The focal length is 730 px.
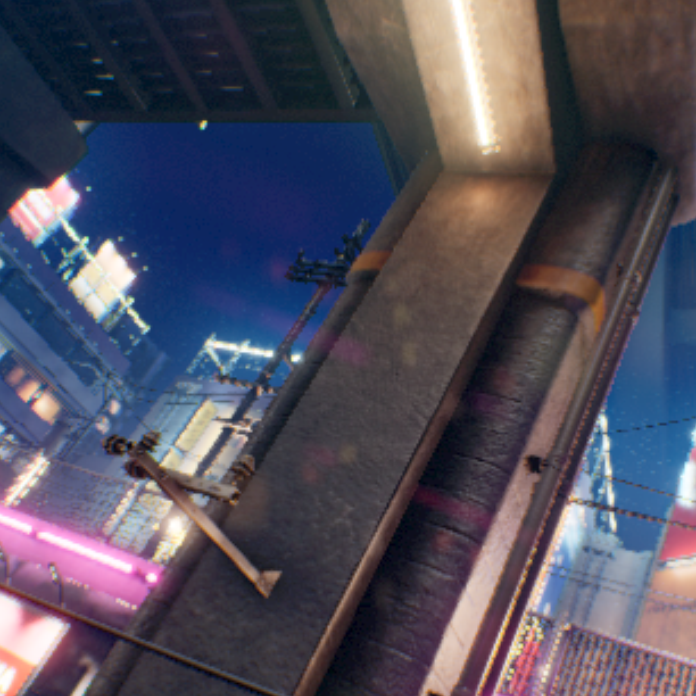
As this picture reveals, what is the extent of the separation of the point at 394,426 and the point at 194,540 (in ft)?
7.92

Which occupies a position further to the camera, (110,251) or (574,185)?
(110,251)

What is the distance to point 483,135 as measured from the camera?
354 inches

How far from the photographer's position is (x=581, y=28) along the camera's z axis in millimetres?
8331

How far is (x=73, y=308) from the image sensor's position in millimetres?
40858

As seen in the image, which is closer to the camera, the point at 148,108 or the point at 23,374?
the point at 148,108

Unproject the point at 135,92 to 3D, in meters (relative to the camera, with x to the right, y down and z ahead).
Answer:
(-4.36, -5.19, 16.28)

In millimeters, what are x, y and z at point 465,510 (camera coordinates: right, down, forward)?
(1116, 1557, 6660)

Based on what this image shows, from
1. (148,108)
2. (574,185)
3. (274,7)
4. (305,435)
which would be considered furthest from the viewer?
(148,108)

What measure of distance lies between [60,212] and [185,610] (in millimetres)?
37099

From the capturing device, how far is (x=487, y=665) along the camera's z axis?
19.7 ft

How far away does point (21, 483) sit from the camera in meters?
13.7

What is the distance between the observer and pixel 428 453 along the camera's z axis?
711 cm

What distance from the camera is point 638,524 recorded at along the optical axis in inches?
1889

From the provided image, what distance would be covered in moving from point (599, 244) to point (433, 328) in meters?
2.34

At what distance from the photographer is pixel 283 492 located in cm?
699

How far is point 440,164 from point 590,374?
165 inches

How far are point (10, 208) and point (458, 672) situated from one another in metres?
15.2

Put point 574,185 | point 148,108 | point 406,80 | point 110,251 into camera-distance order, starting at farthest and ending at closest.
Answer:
point 110,251 > point 148,108 > point 406,80 > point 574,185

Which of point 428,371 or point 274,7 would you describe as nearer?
point 428,371

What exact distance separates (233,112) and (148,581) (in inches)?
368

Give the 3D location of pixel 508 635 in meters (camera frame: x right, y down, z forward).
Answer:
(1.54, 2.76, 6.58)

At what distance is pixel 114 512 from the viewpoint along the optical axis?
40.0 feet
